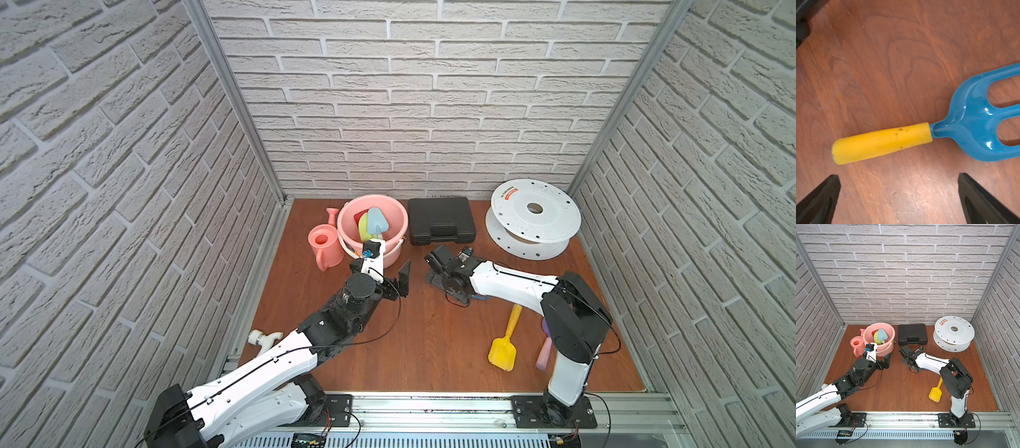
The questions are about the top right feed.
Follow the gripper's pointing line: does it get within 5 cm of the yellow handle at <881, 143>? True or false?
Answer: true
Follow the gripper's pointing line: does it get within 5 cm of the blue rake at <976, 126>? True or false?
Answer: false
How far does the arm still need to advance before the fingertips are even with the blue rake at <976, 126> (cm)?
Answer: about 3.2 cm
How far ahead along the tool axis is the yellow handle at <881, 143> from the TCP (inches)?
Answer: about 1.2 in
